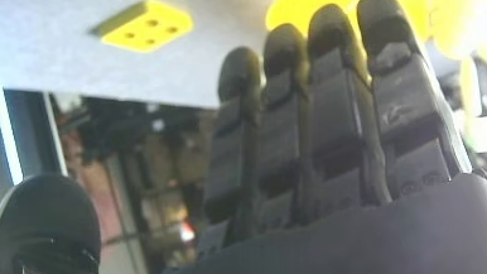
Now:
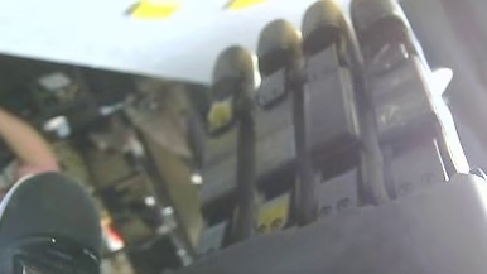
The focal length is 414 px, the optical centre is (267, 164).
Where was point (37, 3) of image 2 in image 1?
[170, 69]
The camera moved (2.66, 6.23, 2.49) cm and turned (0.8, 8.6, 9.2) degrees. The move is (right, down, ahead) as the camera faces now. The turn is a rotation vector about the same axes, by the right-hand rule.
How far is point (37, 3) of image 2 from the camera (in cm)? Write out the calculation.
Same point in image 1: (170, 69)
Lens distortion: small
Without the rotation = (170, 69) rotated by (-0.8, -8.6, -9.2) degrees = (88, 93)
Parallax in y = 93 - 3 = 90 px
Pixels from centre = 93 - 164 = -71 px
Depth = (focal length · move down - pixels from centre · move ahead) / parallax = (414 · 6.23 - (-71) · 2.49) / 90 = (2579.22 - (-176.79)) / 90 = 2756.01 / 90 = 30.6 cm
